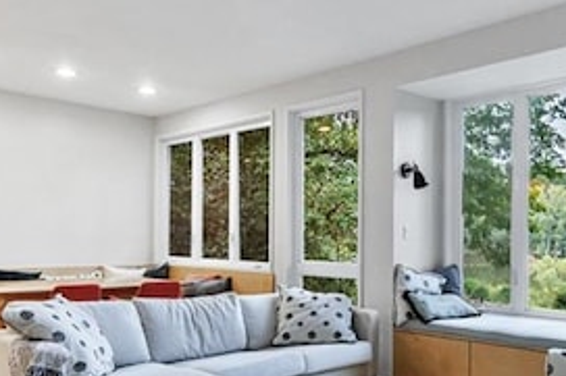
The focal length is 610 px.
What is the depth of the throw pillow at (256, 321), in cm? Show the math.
Opposite edges: (258, 294), (258, 350)
Actual size ≈ 39.7 cm
Apparent size = 350 - 294 = 56 px
Distance from the camera = focal length × actual size / apparent size = 610 × 39.7 / 56 = 432.4 cm
